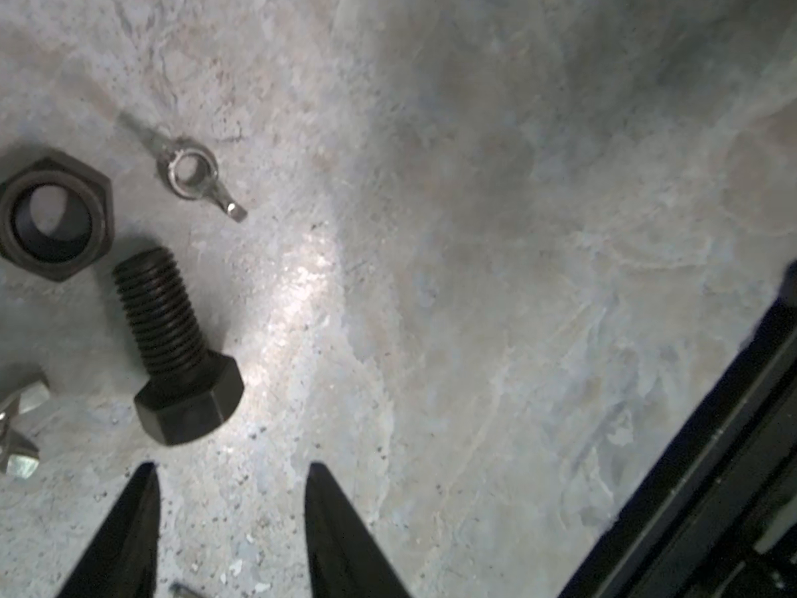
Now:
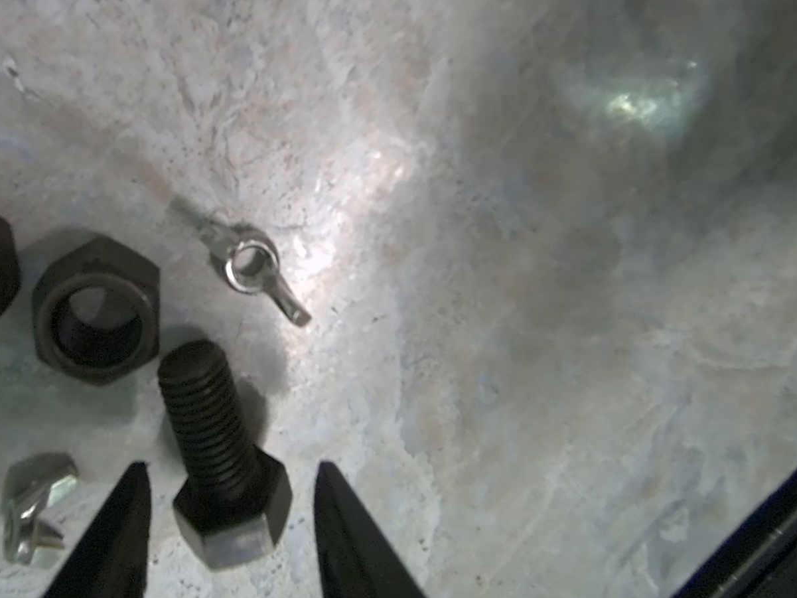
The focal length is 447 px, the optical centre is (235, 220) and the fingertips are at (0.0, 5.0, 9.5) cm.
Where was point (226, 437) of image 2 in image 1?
[177, 323]
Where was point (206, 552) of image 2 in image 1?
[163, 430]
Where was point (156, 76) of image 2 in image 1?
[95, 2]
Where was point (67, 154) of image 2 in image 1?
[20, 76]
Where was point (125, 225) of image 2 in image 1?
[77, 141]
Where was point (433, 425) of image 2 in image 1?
[377, 330]
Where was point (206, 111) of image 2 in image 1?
[142, 33]
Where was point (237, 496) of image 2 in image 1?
[189, 381]
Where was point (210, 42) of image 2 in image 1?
out of view
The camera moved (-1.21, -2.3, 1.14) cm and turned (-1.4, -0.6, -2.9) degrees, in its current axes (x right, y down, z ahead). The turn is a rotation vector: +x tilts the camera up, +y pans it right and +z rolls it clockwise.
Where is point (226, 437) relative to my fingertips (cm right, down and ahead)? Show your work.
In image 1: (177, 323)
Lens distortion: small
Without the rotation = (177, 323) rotated by (1.4, 0.6, 2.9) degrees = (177, 309)
Shift in y = 309 - 437 = -128 px
Pixels from centre = 309 - 220 = 89 px
Depth = (focal length * move down - pixels from centre * move ahead) / shift = (447 * (-2.3) - 89 * 1.14) / (-128) = (-1028.1 - 101.46) / (-128) = -1129.56 / (-128) = 8.8 cm
Right of the camera: about -0.2 cm
Down from the camera: about 4.0 cm
From the fingertips = (right, down, depth) - fingertips = (-0.2, 4.0, 8.8) - (0.0, 5.0, 9.5) = (-0.2, -1.0, -0.7) cm
Between the fingers? maybe
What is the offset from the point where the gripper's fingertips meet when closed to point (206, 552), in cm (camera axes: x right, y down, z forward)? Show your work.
In image 1: (163, 430)
Lens distortion: small
Without the rotation = (163, 430) rotated by (1.4, 0.6, 2.9) degrees = (158, 413)
Shift in y = 413 - 552 = -139 px
Pixels from centre = 413 - 220 = 193 px
Depth = (focal length * move down - pixels from centre * move ahead) / shift = (447 * (-2.3) - 193 * 1.14) / (-139) = (-1028.1 - 220.02) / (-139) = -1248.12 / (-139) = 9.0 cm
Right of the camera: about -0.6 cm
Down from the camera: about 6.3 cm
From the fingertips = (right, down, depth) - fingertips = (-0.6, 6.3, 9.0) - (0.0, 5.0, 9.5) = (-0.6, 1.3, -0.5) cm
Between the fingers? yes
